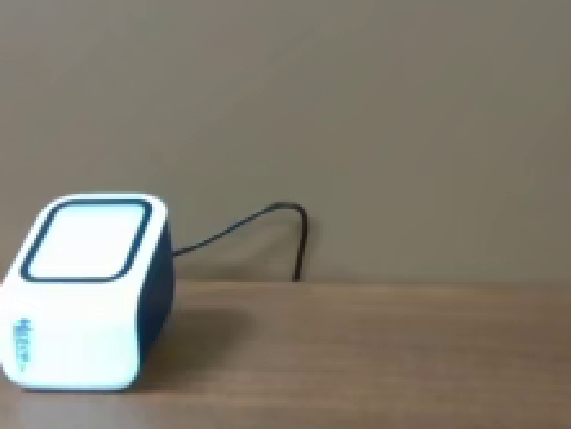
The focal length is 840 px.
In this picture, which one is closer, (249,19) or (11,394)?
(11,394)

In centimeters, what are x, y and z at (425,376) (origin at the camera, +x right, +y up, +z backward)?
(8.5, -9.8, -49.7)

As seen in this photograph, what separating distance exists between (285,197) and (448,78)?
0.482 feet

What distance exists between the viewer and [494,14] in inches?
21.81

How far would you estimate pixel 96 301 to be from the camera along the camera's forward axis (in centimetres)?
49.8

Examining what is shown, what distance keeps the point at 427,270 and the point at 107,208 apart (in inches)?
9.30

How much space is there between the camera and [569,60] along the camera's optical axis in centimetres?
55.4

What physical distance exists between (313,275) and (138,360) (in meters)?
0.188

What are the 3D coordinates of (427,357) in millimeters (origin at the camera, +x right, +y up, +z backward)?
(90, -90, -518)

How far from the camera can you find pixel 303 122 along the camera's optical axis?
0.608 m

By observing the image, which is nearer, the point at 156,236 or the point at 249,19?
the point at 156,236

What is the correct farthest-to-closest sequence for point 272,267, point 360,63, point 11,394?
point 272,267, point 360,63, point 11,394

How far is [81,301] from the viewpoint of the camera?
0.499 metres

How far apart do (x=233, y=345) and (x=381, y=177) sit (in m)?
0.163

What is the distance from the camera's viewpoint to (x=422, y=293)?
1.984 feet

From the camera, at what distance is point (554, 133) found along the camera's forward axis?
57.1cm

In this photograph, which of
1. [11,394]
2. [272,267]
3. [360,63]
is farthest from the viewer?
[272,267]

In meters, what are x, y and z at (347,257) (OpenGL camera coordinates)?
(0.048, -0.033, -0.637)

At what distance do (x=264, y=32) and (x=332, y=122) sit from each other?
0.076 metres

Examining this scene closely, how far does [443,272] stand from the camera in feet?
2.048

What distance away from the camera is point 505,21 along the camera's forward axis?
55.4 centimetres

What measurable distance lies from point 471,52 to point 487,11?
0.028 metres
